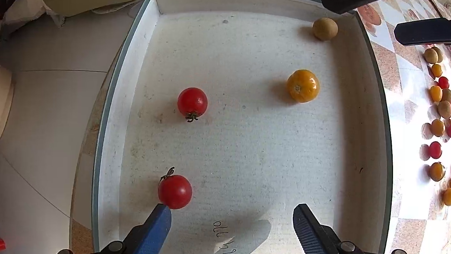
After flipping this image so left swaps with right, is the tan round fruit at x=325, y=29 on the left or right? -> left
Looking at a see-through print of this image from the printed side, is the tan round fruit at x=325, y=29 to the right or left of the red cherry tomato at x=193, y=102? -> right
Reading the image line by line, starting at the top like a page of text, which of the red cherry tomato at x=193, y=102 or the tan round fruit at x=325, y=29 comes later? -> the red cherry tomato
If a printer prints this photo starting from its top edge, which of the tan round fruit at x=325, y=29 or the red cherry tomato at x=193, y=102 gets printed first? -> the tan round fruit
